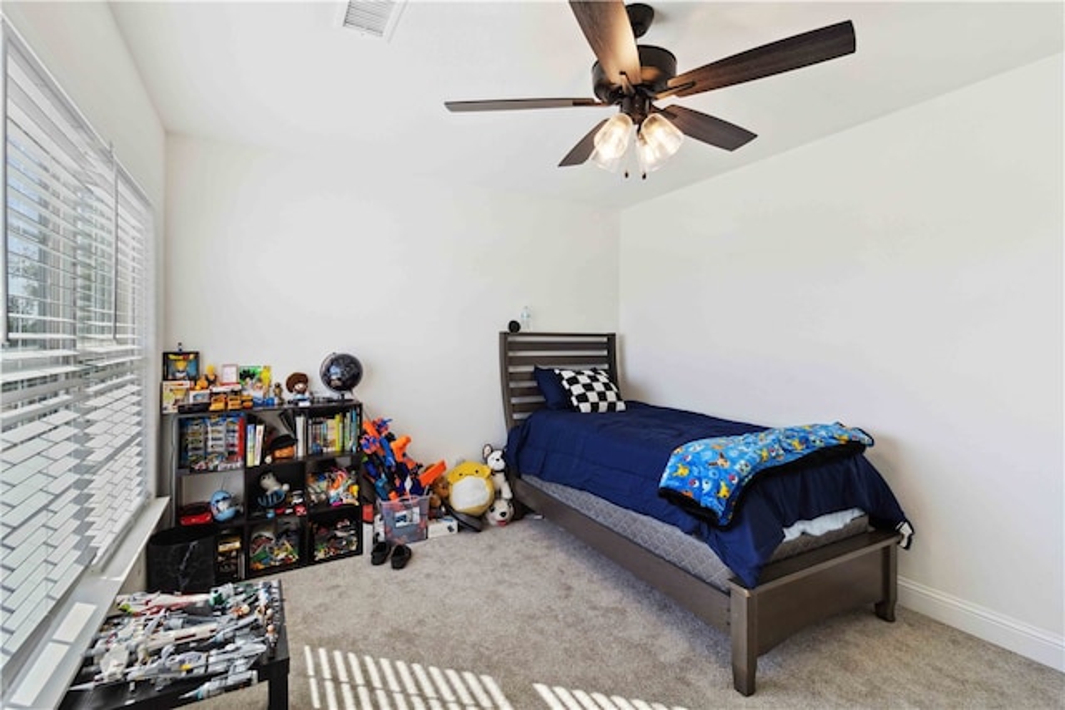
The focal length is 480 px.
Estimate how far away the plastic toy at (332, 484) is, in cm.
292.4
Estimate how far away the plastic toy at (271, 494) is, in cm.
276.8
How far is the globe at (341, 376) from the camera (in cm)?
302.5
